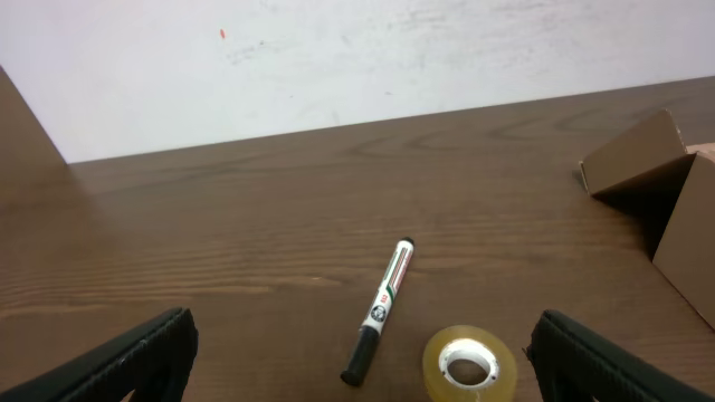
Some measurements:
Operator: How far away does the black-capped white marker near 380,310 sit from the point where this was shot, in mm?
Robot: 269 mm.
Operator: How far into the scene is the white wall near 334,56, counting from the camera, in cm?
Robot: 54.3 cm.
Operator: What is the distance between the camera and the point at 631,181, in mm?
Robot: 305 mm.
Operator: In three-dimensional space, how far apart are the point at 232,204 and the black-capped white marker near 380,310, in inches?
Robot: 10.4 in.
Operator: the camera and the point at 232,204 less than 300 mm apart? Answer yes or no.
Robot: No.
